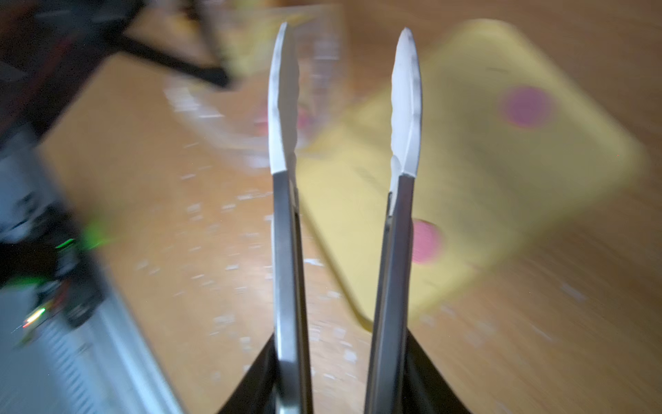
is the tray at (501,186) on the gripper's right side Yes.
How far ahead of your fingertips is the tray at (501,186), counting only the way the gripper faces? Use cm. 16.0 centimeters.
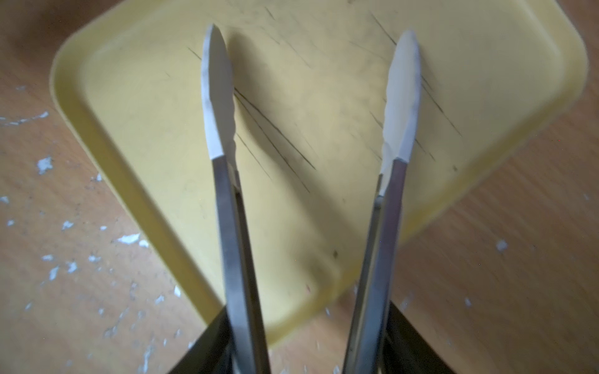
How far ahead of your fingertips is the scratched yellow tray at (308,97), counting only the way the gripper faces? Use cm. 9.1 centimeters.
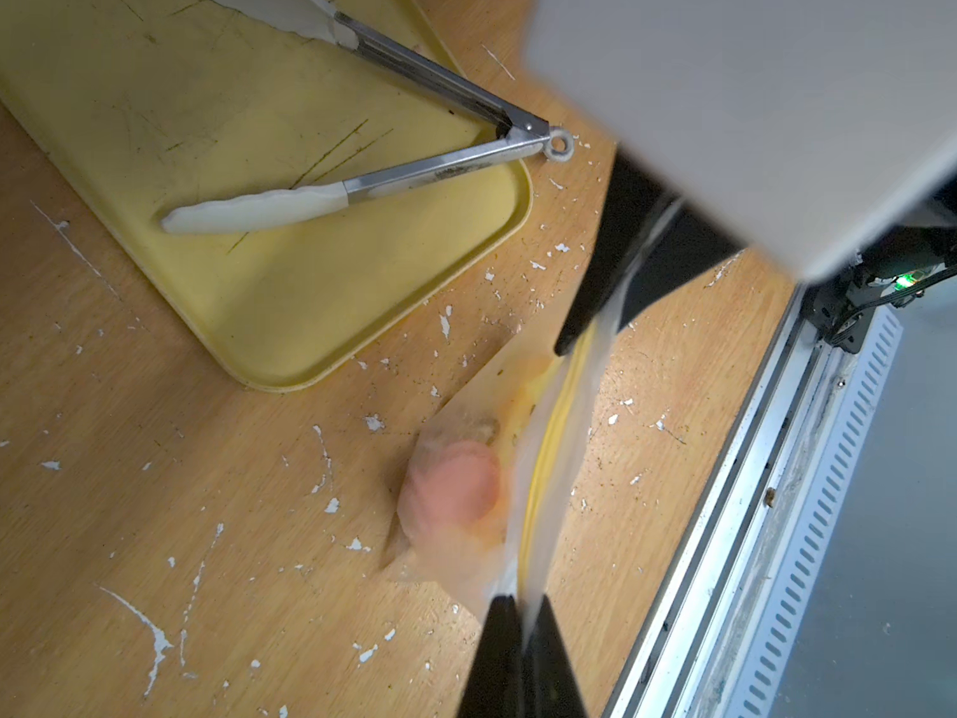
How far ahead of your fingertips is the pale yellow plastic tray at (298,304), counting only the way the gripper faces? Use cm. 18.1 centimeters.
